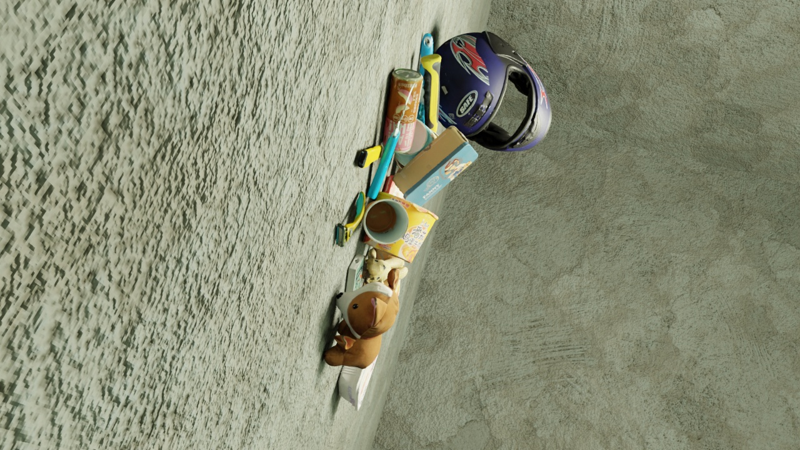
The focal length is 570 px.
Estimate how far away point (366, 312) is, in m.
1.000
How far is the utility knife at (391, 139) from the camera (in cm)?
103.7
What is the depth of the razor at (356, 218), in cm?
96.5
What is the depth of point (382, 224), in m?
1.003
